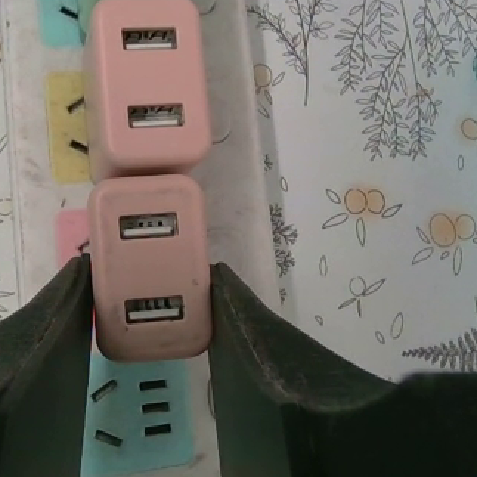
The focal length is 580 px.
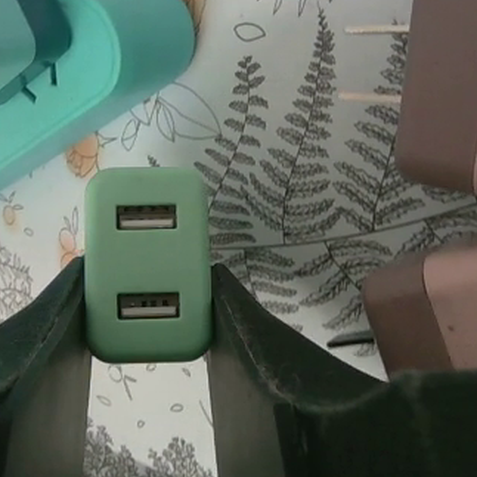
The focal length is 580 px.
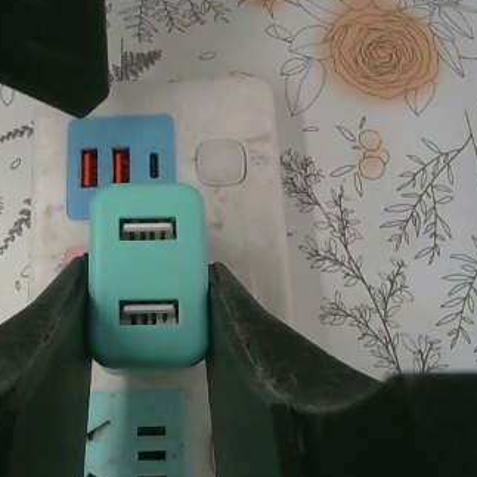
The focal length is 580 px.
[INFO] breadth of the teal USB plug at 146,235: 25 mm
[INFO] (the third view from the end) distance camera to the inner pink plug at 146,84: 130 mm
